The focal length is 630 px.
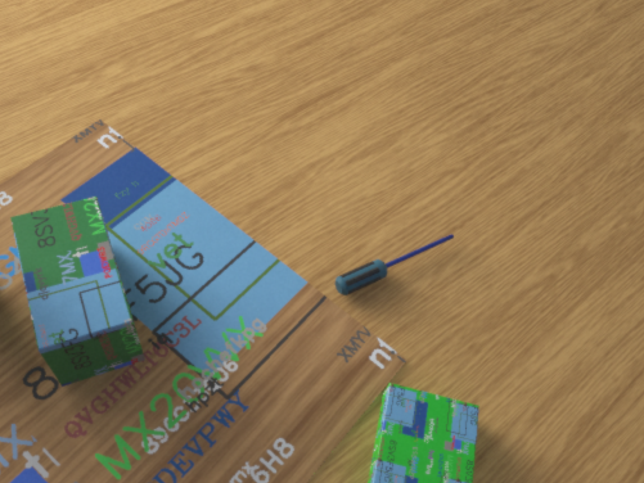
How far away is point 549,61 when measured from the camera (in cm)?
80.1

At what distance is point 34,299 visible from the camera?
462 mm

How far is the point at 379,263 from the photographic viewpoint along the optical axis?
584mm

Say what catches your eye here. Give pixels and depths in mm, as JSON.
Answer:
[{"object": "screwdriver", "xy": [375, 270], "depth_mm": 580}, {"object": "box", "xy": [423, 457], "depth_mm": 482}]

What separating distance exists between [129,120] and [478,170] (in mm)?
377

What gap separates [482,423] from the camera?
533 millimetres

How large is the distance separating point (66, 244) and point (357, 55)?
43.0 cm

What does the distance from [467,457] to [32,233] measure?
0.381 metres

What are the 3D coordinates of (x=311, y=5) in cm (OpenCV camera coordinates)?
(-1.3, -29.8, 80.6)

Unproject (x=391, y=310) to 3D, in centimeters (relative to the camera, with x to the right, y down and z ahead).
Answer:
(6.4, 6.3, 58.1)

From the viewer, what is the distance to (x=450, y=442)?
49.1cm

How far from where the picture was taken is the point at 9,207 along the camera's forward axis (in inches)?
23.24

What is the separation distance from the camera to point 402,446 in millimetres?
485

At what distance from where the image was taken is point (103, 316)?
1.513 feet

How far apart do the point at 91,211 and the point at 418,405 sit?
0.306m
